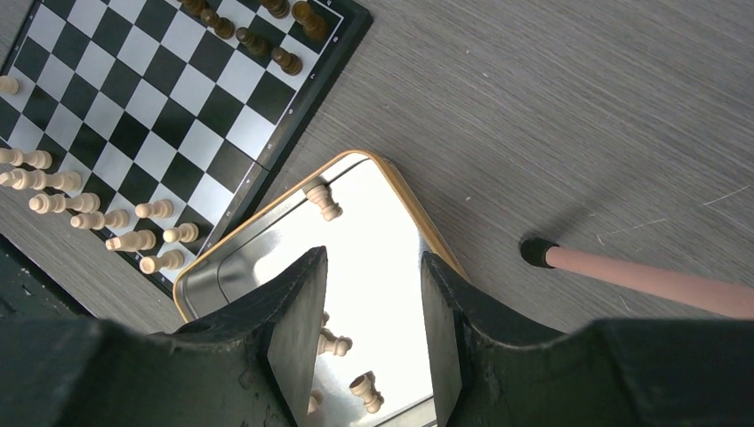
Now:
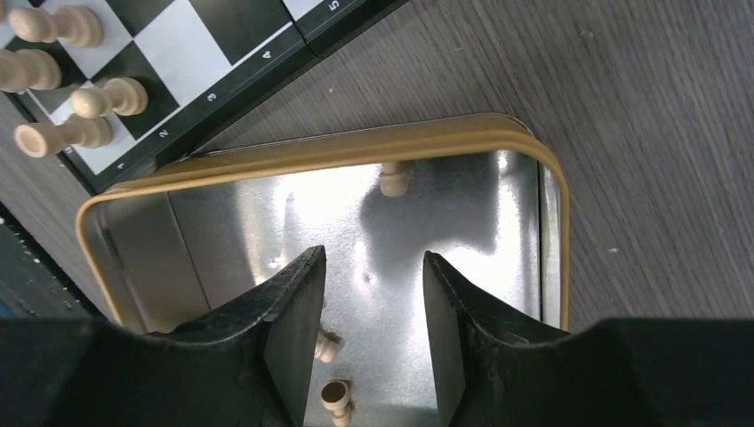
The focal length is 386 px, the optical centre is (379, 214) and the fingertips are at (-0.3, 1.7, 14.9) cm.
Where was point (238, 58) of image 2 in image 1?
[235, 189]
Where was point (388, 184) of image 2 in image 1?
[319, 200]
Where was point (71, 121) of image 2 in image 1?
[164, 255]
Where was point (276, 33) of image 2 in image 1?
[249, 169]
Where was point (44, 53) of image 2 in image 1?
[149, 231]
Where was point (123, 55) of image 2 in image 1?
[183, 214]
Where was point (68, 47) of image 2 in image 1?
[157, 220]
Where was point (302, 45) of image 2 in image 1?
[265, 171]
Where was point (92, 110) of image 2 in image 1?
[173, 238]
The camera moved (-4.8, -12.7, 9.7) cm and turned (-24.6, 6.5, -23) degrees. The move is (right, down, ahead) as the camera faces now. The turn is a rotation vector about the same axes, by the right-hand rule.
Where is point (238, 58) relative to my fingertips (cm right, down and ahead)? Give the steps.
Same point in image 1: (235, 189)
Lens distortion: small
With the camera's turn undone = (235, 189) rotated by (24.6, -6.5, 23) degrees = (217, -78)
Disparity in y = -78 − 58 = -136 px
Pixels from centre = -78 − 214 = -292 px
Depth = (focal length × move down − pixels from centre × move ahead) / disparity = (386 × (-12.7) − (-292) × 9.7) / (-136) = (-4902.2 − (-2832.4)) / (-136) = -2069.8 / (-136) = 15.2 cm
Right of the camera = (x − centre x) × depth / focal length = (238 − 379) × 15.2 / 386 = -5.6 cm
Down from the camera = (y − centre y) × depth / focal length = (58 − 214) × 15.2 / 386 = -6.1 cm
Offset = (right, down, depth) − fingertips = (-5.6, -6.1, 15.2) − (-0.3, 1.7, 14.9) = (-5.3, -7.8, 0.3) cm
Is that point where the fingertips would close? no
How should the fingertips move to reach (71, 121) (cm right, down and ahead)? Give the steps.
Same point in image 1: (164, 255)
Lens distortion: small
With the camera's turn undone = (164, 255) rotated by (24.6, -6.5, 23) degrees = (114, -32)
Disparity in y = -32 − 121 = -153 px
Pixels from centre = -32 − 214 = -246 px
Depth = (focal length × move down − pixels from centre × move ahead) / disparity = (386 × (-12.7) − (-246) × 9.7) / (-153) = (-4902.2 − (-2386.2)) / (-153) = -2516 / (-153) = 16.4 cm
Right of the camera ≈ -13.3 cm
Down from the camera ≈ -4.0 cm
Offset = (right, down, depth) − fingertips = (-13.3, -4.0, 16.4) − (-0.3, 1.7, 14.9) = (-13.0, -5.7, 1.5) cm
Is that point where the fingertips would close? no
